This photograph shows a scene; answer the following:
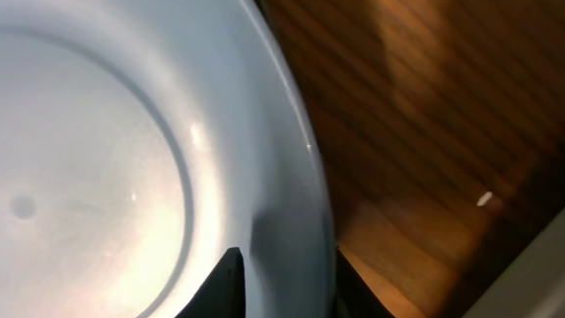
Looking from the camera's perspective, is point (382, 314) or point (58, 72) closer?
point (382, 314)

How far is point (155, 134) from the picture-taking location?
0.11 m

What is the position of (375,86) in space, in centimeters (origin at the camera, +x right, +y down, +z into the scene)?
(3.1, -2.4, 10.7)

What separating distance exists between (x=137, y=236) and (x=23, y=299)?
5.1 centimetres

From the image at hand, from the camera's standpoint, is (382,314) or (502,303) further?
(502,303)

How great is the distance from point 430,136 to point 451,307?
0.07 m

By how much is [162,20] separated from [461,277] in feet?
0.46

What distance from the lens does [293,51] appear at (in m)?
0.10

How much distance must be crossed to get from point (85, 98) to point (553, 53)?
0.16 metres

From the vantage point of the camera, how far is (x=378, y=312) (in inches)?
2.56

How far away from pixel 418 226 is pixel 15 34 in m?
0.15

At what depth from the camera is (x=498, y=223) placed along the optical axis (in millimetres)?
117

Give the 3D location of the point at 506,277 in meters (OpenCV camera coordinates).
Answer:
(0.079, 0.041, 0.111)

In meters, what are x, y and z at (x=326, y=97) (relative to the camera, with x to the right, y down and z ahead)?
(0.015, -0.021, 0.108)

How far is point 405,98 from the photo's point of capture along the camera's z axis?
0.11 metres

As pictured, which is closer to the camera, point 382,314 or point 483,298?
point 382,314

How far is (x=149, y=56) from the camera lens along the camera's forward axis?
102 mm

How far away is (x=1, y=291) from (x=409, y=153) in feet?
0.52

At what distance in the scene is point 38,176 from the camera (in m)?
0.11

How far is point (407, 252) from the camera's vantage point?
0.392 feet

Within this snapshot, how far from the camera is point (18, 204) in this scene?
0.11 meters
